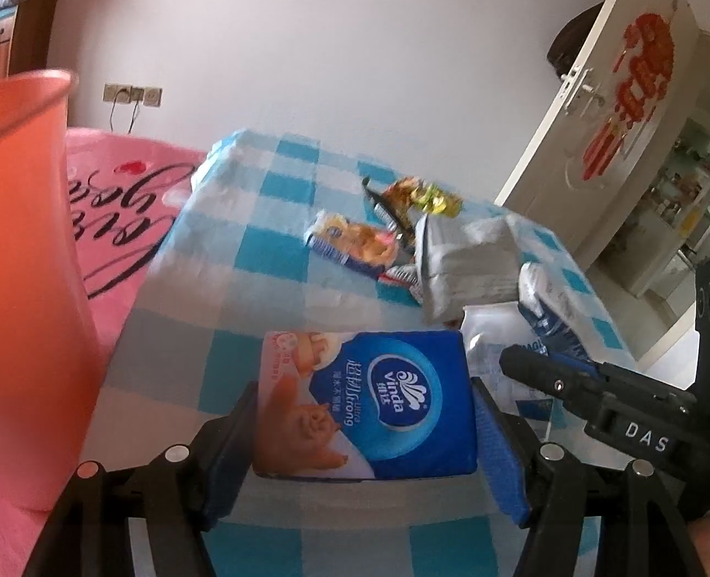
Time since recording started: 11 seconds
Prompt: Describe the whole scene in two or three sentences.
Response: A black gripper is holding a blue Vinda pack above a table with a blue and white checked cloth, where several small packages and wrappers lie. A tall orange-red container stands at the left, next to pink fabric with black lettering. In the background are a pale wall with sockets and an open white door with a red decoration on it.

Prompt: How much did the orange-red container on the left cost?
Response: Can't tell from the photo.

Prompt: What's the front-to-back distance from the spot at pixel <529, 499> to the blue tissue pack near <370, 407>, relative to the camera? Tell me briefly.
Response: 4.3 centimetres, approximately.

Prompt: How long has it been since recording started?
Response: It has been 11 seconds since recording started.

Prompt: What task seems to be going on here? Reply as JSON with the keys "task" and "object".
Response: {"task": "gripping and moving an item over a table", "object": "blue Vinda pack"}

